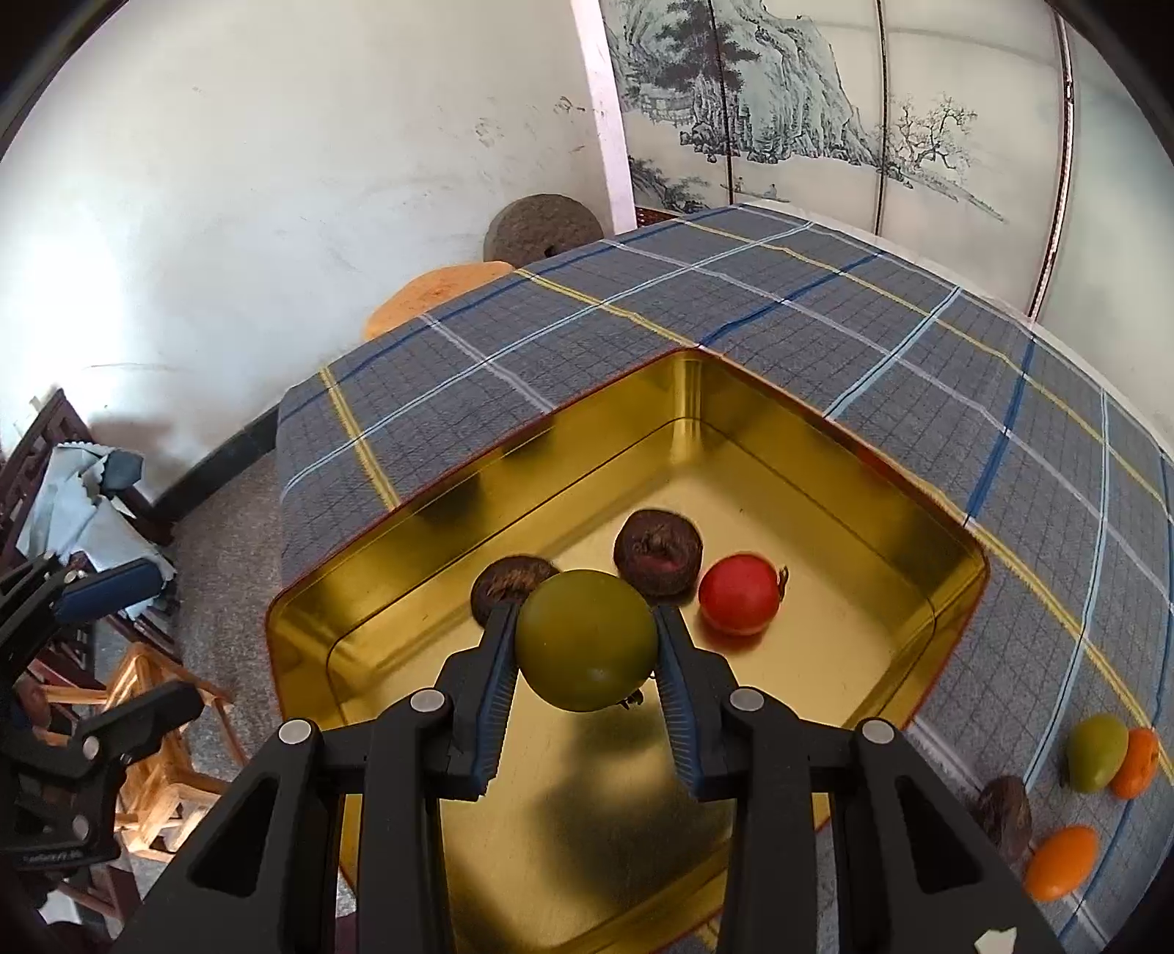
Question: Slicing the image top to bottom at a point between the dark fruit near 511,577 and the red fruit near 739,594, would the red fruit near 739,594 be in the right or left half?
Answer: right

Question: Which way should a wrist camera swing, right or left, to re-center its view from the red fruit near 739,594 to the dark fruit near 511,577?
Answer: left

Question: Suppose one were moved onto the camera's line of sight to the other, both keeping their distances. Which of the dark fruit near 511,577 or the green fruit near 585,643 would be blocked?
Answer: the dark fruit

